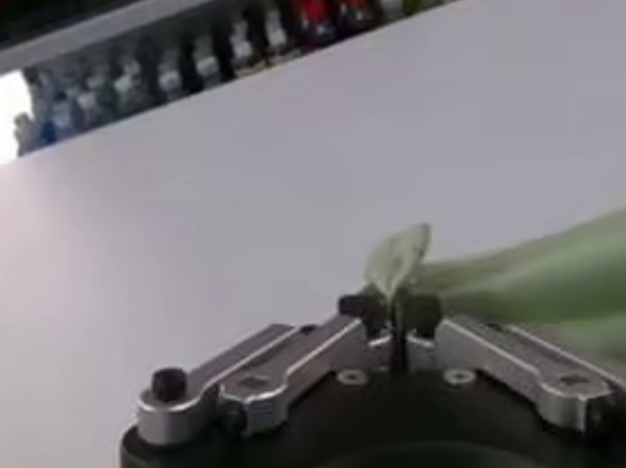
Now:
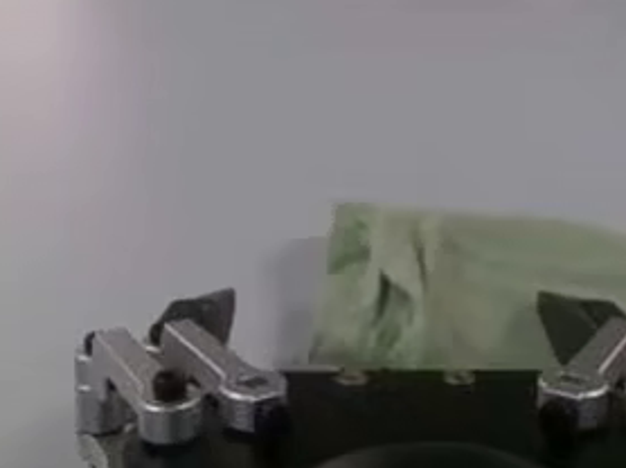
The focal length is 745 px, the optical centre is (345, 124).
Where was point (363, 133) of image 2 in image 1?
[367, 276]
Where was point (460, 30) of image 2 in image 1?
[417, 131]
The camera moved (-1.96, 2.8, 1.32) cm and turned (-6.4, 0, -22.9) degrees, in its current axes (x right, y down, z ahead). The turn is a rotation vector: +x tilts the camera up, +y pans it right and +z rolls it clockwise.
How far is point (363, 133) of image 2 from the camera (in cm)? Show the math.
Match in image 1: (367, 276)
Lens distortion: small
Without the rotation = (367, 276) rotated by (6.4, 0, 22.9) degrees = (323, 190)
Shift in y = 190 - 133 = 57 px
Pixels from centre = 190 - 124 = 66 px
Depth = (focal length * move down - pixels from centre * move ahead) / shift = (745 * 2.8 - 66 * 1.32) / 57 = (2086 - 87.12) / 57 = 1998.88 / 57 = 35.1 cm
